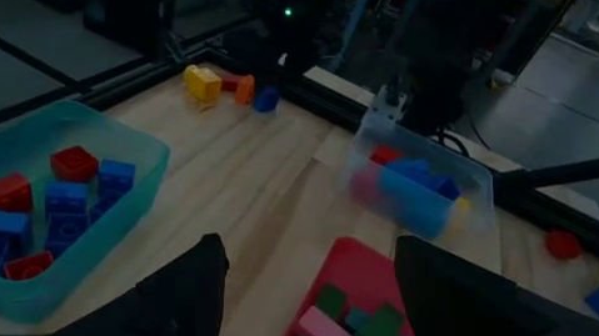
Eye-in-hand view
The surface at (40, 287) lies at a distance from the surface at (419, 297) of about 256 mm.
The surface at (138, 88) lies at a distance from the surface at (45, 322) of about 348 mm.
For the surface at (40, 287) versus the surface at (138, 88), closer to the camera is the surface at (40, 287).
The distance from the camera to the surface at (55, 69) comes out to 1988 mm.
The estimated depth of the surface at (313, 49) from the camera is 558 mm.
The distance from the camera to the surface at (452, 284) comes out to 79 mm.
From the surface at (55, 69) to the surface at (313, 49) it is 1928 mm.
